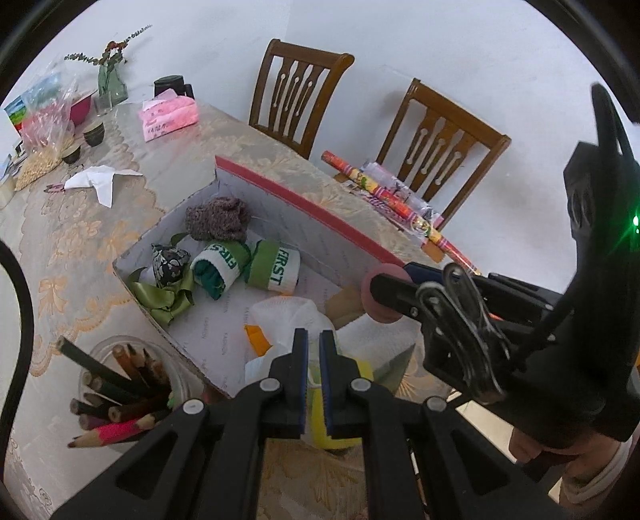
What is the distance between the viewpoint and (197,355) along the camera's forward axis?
0.682 ft

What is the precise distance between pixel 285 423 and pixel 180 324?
0.197 m

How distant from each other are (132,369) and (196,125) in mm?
562

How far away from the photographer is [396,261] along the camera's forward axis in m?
0.201

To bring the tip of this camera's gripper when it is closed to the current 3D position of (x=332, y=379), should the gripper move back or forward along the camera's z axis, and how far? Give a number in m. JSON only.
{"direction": "back", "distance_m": 0.045}

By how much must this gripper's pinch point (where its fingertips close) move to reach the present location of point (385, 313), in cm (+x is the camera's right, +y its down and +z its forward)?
(5.2, -0.7, 2.9)

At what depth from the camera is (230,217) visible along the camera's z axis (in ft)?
0.727

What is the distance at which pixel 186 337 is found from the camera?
21.5 centimetres

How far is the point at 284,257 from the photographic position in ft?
0.825

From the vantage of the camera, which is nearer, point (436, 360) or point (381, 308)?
point (436, 360)

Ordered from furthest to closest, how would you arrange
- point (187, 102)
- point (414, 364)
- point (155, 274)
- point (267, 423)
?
point (187, 102)
point (414, 364)
point (155, 274)
point (267, 423)

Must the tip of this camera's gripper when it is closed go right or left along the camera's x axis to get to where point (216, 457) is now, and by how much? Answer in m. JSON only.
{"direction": "left", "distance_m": 0.023}

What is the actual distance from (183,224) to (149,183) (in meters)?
0.161

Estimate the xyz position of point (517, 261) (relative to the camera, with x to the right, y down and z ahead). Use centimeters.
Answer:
(88.3, -4.8, 76.0)

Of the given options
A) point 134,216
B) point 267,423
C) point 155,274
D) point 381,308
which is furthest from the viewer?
point 134,216

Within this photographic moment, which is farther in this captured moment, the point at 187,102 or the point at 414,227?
the point at 414,227

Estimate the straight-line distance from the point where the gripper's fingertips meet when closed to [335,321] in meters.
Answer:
0.106

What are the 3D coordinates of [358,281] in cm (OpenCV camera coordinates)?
(5.2, 0.9, 25.6)

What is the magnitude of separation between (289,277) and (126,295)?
0.635 ft

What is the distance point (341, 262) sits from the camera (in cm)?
25.2

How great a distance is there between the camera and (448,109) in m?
0.594

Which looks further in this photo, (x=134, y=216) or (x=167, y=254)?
(x=134, y=216)

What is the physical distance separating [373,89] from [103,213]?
107.2 cm

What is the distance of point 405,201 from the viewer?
32.38 inches

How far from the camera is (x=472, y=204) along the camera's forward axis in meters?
0.803

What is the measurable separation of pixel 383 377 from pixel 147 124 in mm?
595

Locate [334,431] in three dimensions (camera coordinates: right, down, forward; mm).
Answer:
(8, 50, 66)
